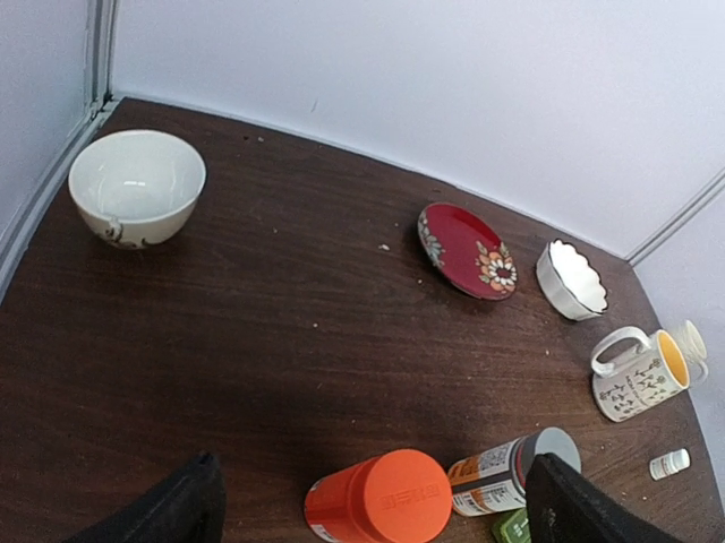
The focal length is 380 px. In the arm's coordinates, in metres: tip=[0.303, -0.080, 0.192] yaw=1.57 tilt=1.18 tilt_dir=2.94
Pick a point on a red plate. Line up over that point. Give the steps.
Red plate: pixel (459, 242)
Going straight down, the gripper lands at: (262, 517)
Error right in the image ≈ 0.200 m
Error up in the image ≈ 0.341 m
Image right, in the arm's axes = (cos(yaw), sin(yaw)) = (cos(1.57), sin(1.57)) = (0.001, 1.000)
Image up, in the arm's axes = (-sin(yaw), cos(yaw)) = (-1.000, 0.001)
Move = error right · image right + error up · image up = 0.200 · (0.001, 1.000) + 0.341 · (-1.000, 0.001) = (-0.341, 0.200) m
Goal = tip + move = (0.303, -0.080) + (-0.341, 0.200) = (-0.038, 0.120) m
Distance to move = √((-0.341)² + 0.200²) = 0.395 m
Lined up already (within 0.02 m)? 0.395 ≥ 0.02, so no
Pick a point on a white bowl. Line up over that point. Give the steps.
White bowl: pixel (137, 180)
Going straight down, the gripper lands at: (262, 517)
Error right in the image ≈ -0.173 m
Error up in the image ≈ 0.244 m
Image right, in the arm's axes = (cos(yaw), sin(yaw)) = (cos(1.57), sin(1.57)) = (0.001, 1.000)
Image up, in the arm's axes = (-sin(yaw), cos(yaw)) = (-1.000, 0.001)
Move = error right · image right + error up · image up = -0.173 · (0.001, 1.000) + 0.244 · (-1.000, 0.001) = (-0.244, -0.173) m
Goal = tip + move = (0.303, -0.080) + (-0.244, -0.173) = (0.059, -0.253) m
Distance to move = √((-0.244)² + (-0.173)²) = 0.299 m
Lined up already (within 0.02 m)? 0.299 ≥ 0.02, so no
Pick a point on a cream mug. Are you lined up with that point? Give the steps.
Cream mug: pixel (646, 376)
Going straight down, the gripper lands at: (262, 517)
Error right in the image ≈ 0.415 m
Error up in the image ≈ 0.141 m
Image right, in the arm's axes = (cos(yaw), sin(yaw)) = (cos(1.57), sin(1.57)) = (0.001, 1.000)
Image up, in the arm's axes = (-sin(yaw), cos(yaw)) = (-1.000, 0.001)
Move = error right · image right + error up · image up = 0.415 · (0.001, 1.000) + 0.141 · (-1.000, 0.001) = (-0.141, 0.415) m
Goal = tip + move = (0.303, -0.080) + (-0.141, 0.415) = (0.162, 0.335) m
Distance to move = √((-0.141)² + 0.415²) = 0.438 m
Lined up (within 0.02 m)? 0.438 ≥ 0.02, so no
